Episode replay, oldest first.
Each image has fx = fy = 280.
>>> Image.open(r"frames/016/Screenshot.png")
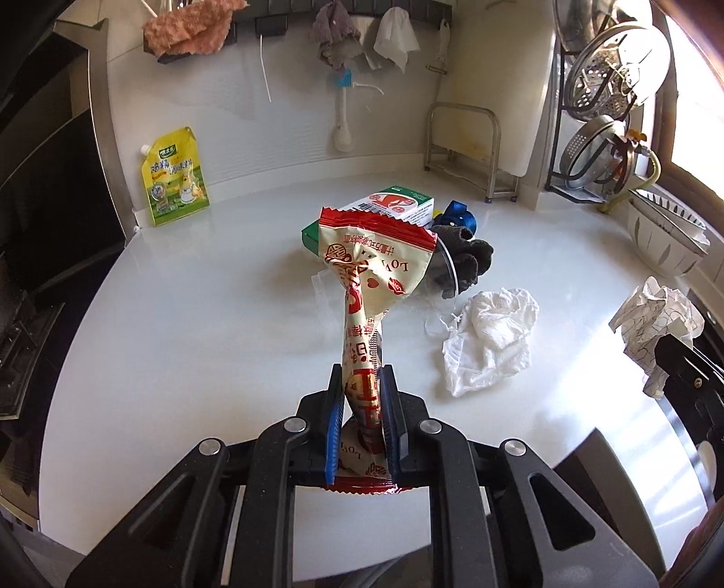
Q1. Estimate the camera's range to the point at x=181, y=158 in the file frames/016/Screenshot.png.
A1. 39.6 cm.

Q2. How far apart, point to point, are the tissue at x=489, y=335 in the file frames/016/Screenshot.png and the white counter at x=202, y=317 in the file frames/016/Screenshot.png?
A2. 25.2 cm.

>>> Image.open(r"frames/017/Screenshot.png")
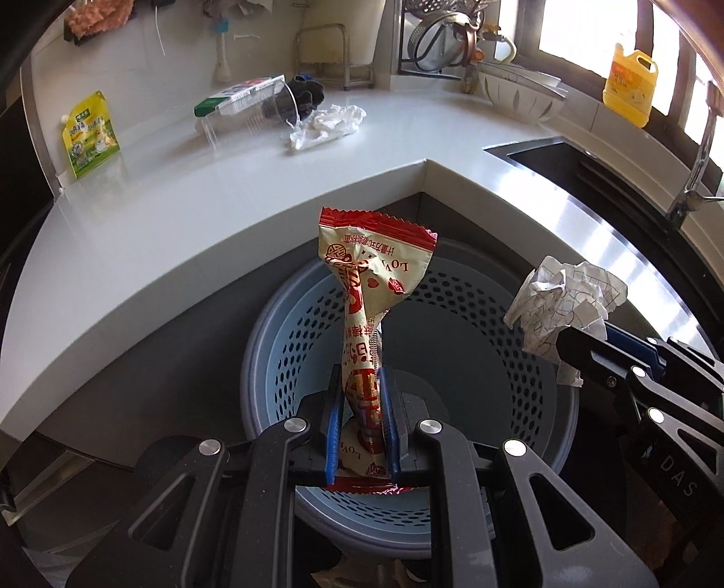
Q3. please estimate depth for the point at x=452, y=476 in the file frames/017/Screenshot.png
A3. 5.6 cm.

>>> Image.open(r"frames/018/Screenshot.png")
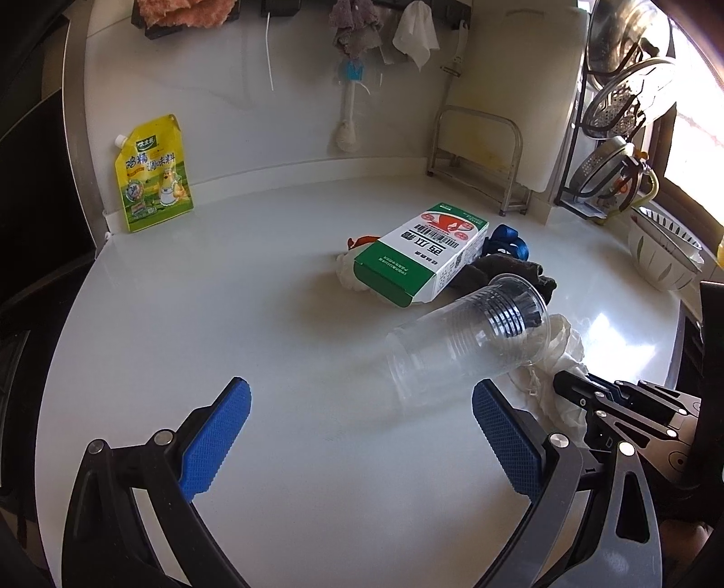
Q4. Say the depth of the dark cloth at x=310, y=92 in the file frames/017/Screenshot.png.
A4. 25.8 cm.

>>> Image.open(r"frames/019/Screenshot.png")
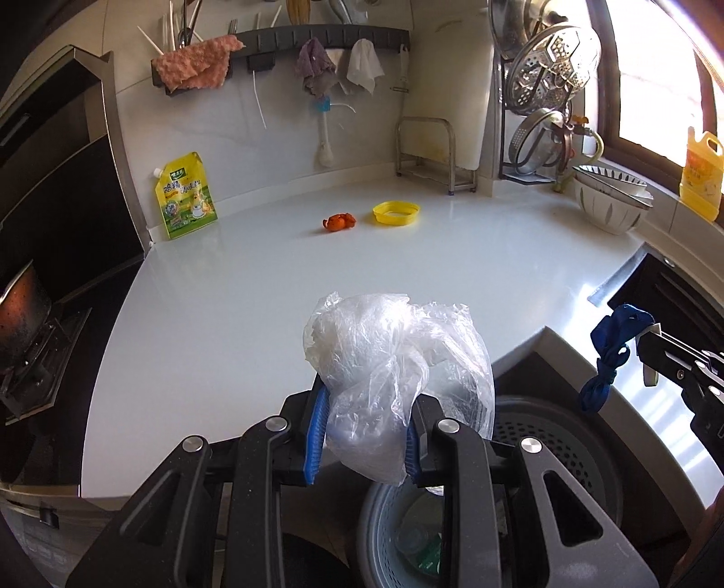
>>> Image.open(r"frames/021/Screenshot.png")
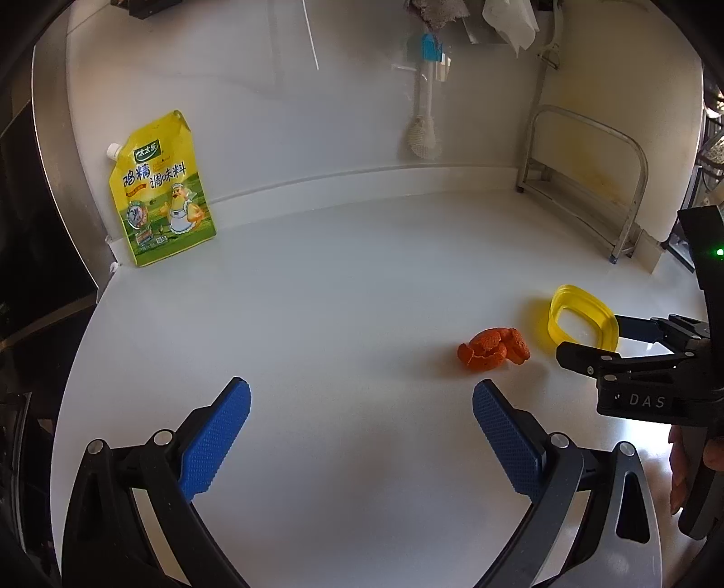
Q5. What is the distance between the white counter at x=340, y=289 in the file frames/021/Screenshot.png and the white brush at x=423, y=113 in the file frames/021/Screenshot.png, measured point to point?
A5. 26.6 cm.

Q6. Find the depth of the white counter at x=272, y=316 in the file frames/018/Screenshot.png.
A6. 22.0 cm.

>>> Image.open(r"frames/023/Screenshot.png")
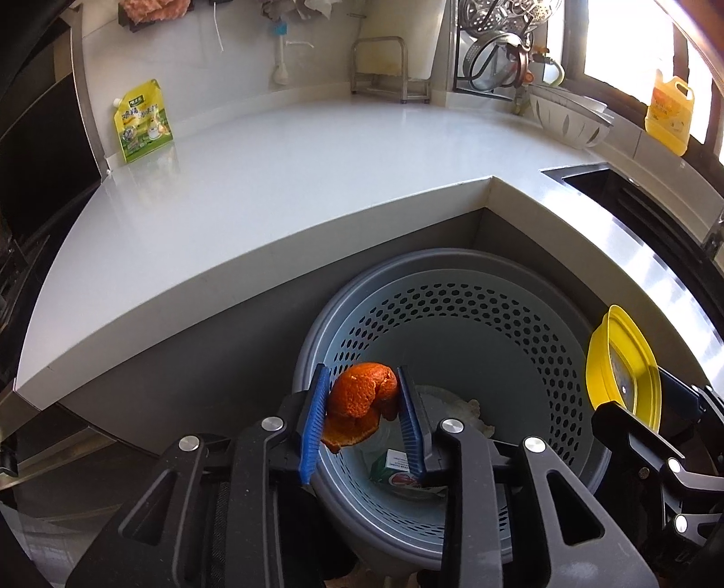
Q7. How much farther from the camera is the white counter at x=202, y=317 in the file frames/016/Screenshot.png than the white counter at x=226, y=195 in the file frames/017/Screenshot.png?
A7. 4.8 cm.

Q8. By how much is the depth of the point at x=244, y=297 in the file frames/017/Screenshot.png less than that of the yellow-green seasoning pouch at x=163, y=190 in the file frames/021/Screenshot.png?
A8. 4.7 cm.

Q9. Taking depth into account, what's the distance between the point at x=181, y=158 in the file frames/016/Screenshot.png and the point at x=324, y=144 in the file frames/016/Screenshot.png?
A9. 29.4 cm.

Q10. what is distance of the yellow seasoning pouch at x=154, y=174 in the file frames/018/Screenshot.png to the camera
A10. 31.8 cm.

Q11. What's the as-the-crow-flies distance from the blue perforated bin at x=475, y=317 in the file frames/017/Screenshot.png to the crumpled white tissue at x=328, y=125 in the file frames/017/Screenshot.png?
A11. 26.5 cm.

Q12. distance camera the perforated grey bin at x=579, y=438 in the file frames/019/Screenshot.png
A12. 20.4 cm.

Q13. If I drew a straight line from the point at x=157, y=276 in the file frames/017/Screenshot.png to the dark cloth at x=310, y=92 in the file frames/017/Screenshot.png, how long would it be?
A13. 27.2 cm.

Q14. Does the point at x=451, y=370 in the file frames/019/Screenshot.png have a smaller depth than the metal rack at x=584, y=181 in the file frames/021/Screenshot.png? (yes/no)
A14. Yes.

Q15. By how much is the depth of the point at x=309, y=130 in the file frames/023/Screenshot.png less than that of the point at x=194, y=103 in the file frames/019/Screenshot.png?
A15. 7.4 cm.

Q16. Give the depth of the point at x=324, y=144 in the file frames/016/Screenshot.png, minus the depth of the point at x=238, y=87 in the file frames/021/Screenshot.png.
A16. 27.8 cm.

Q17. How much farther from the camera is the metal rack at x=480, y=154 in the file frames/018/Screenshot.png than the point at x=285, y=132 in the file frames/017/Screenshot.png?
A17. 14.4 cm.

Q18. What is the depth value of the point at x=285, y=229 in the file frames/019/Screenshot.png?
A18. 46.0 cm.

